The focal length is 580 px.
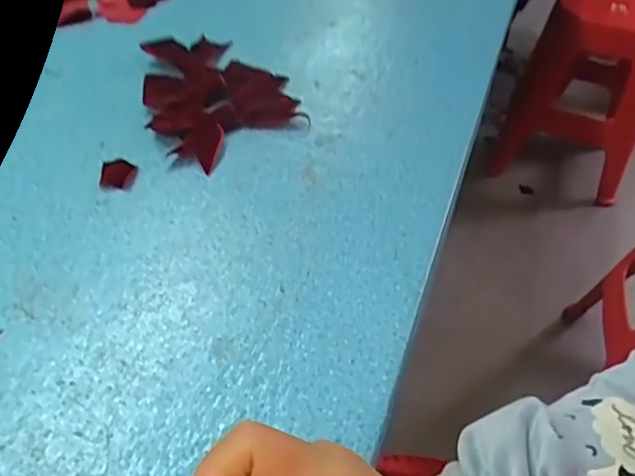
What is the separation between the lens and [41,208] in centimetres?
44.5

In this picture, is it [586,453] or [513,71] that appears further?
[513,71]

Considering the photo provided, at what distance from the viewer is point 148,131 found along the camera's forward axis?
517mm

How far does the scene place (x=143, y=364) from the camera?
1.185 ft

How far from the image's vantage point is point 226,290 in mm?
407

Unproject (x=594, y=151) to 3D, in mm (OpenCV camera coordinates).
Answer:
(839, -262, 1765)

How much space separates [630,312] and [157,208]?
1.134m

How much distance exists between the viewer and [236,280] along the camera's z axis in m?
0.415

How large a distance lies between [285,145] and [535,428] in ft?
1.049

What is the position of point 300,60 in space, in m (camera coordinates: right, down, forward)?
(-0.018, -0.187, 0.612)

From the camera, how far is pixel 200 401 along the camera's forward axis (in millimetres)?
347

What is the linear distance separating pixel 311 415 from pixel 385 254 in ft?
0.476

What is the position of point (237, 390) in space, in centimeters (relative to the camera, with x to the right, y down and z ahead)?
(-4.9, 9.3, 35.4)

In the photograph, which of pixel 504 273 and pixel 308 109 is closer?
pixel 308 109

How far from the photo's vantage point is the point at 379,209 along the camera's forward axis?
1.558 feet

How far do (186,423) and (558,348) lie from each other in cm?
111.9

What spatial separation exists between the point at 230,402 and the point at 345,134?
0.290 m

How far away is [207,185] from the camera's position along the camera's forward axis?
18.88 inches

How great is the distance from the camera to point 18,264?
40.7 centimetres

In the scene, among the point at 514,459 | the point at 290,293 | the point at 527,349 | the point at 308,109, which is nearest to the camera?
the point at 514,459

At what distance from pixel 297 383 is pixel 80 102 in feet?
1.126

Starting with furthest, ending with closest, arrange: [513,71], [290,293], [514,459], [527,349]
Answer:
[513,71] → [527,349] → [290,293] → [514,459]
